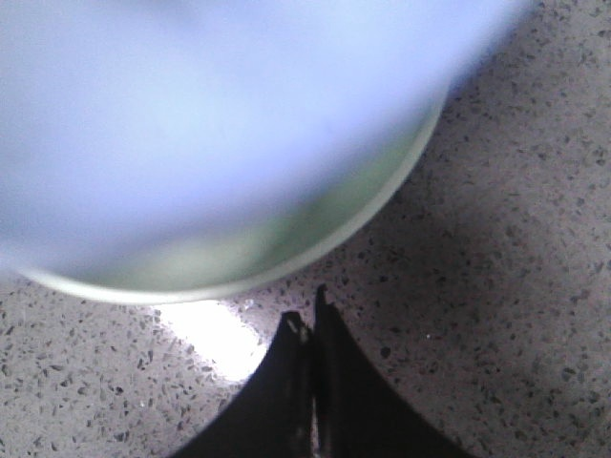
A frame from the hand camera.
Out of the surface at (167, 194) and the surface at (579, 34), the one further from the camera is the surface at (579, 34).
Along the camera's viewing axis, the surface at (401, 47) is 0.12m out.
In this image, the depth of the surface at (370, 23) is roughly 0.13m.
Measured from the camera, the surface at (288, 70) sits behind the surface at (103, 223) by 0.03m.
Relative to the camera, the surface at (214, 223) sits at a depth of 0.13m.
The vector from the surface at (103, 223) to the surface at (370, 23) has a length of 0.09m.
